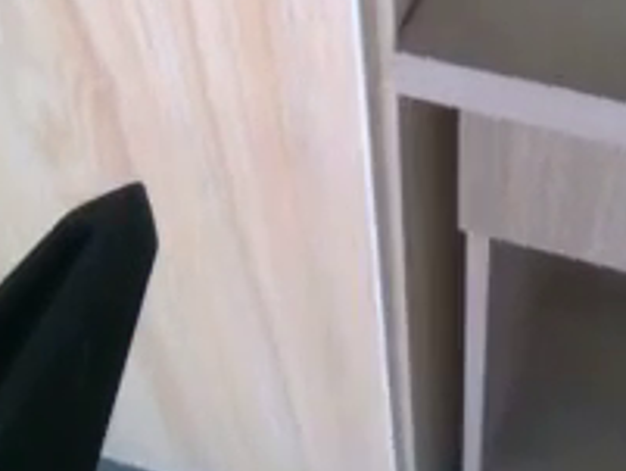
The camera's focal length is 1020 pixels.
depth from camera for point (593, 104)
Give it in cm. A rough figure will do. about 46 centimetres
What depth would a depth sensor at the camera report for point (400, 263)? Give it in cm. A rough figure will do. about 62 centimetres
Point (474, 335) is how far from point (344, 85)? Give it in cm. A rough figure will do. about 27 centimetres
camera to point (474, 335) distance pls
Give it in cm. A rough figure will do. about 71 centimetres
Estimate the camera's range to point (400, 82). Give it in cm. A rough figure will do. about 50 centimetres
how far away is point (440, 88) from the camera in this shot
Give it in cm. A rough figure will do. about 49 centimetres
